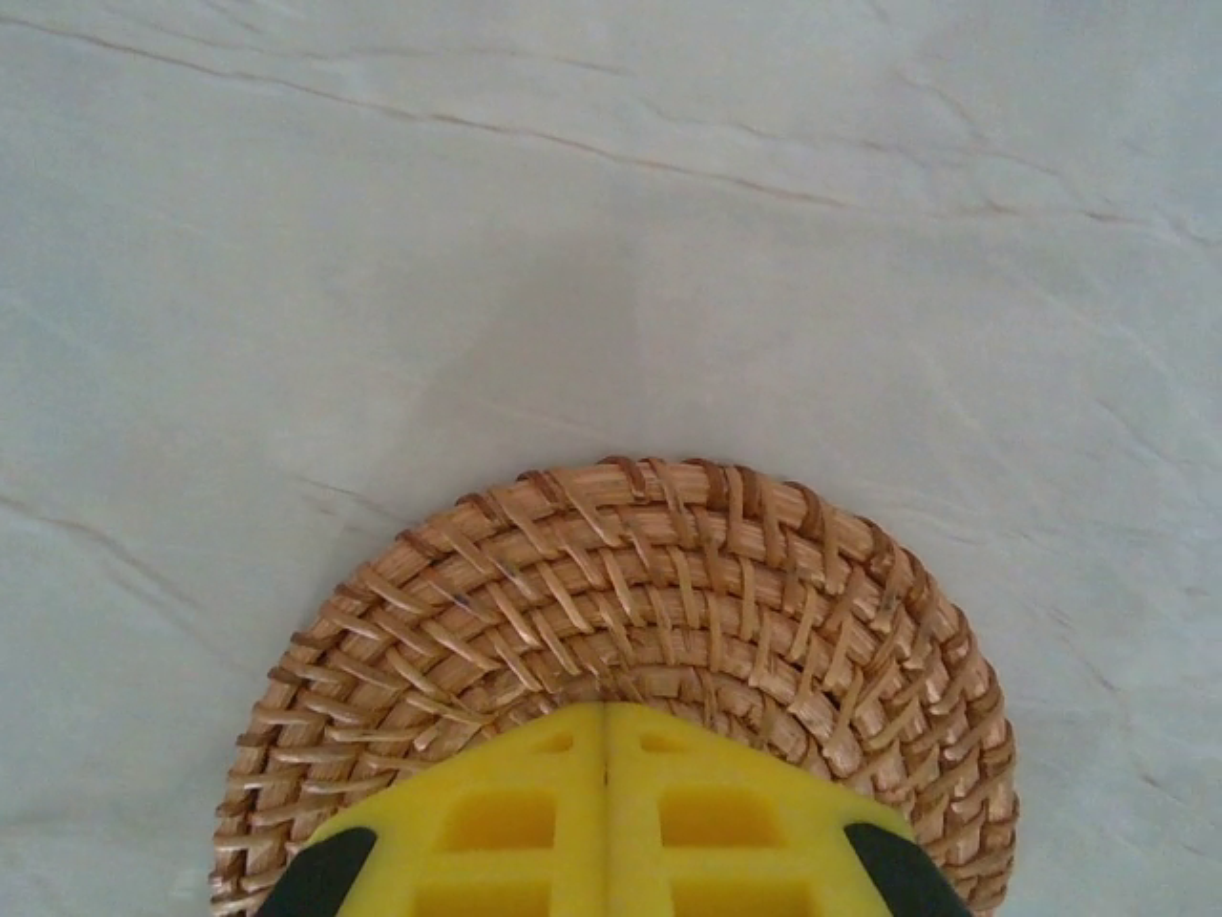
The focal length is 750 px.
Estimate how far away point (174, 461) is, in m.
0.084
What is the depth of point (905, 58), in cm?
8.7
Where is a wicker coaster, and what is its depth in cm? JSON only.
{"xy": [697, 591], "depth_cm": 8.9}
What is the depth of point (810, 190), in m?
0.088
